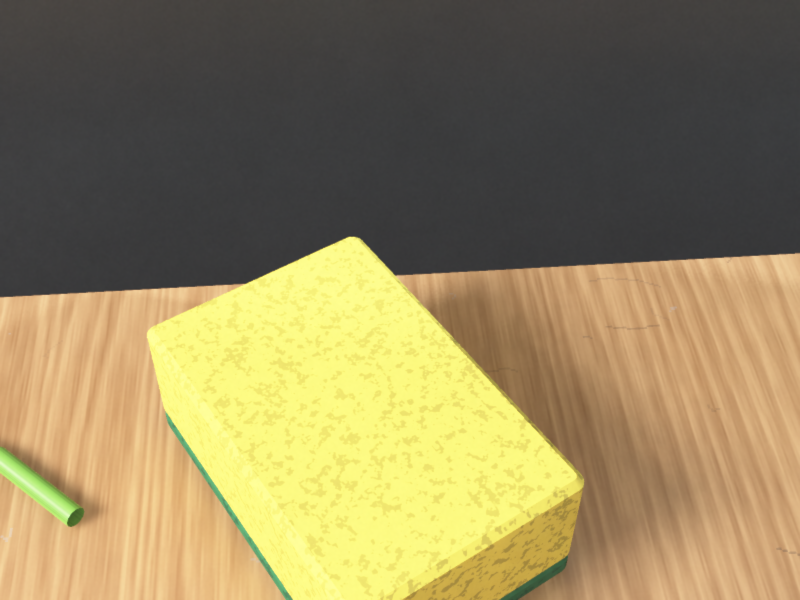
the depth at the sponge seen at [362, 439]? ~278 mm
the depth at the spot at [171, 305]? ~362 mm
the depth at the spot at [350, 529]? ~261 mm
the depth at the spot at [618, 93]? ~435 mm
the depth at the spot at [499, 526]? ~262 mm
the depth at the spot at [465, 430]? ~280 mm
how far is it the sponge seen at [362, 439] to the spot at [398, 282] ~54 mm
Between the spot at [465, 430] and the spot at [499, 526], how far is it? ~28 mm
